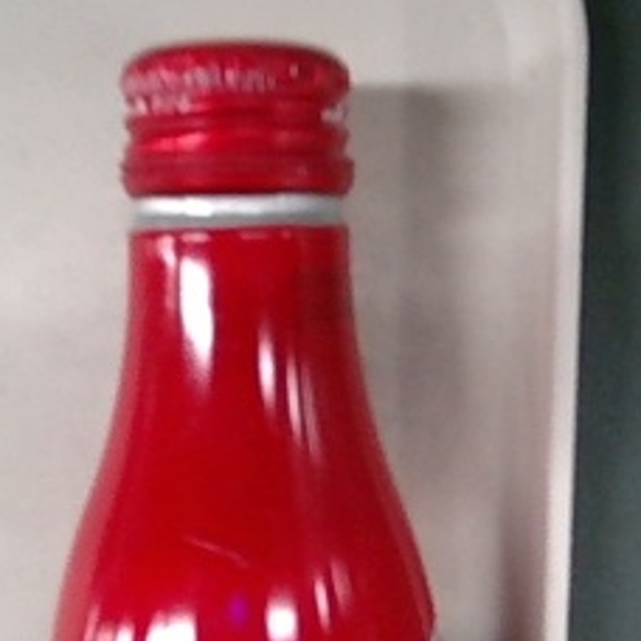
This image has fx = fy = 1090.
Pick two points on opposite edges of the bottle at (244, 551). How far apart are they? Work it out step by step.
True size ≈ 4.6 cm
Endpoints: (74, 551), (414, 551)
Apparent size = 414 - 74 = 340 px
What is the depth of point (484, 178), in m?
0.167
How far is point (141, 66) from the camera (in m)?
0.142
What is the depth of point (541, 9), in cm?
16.2
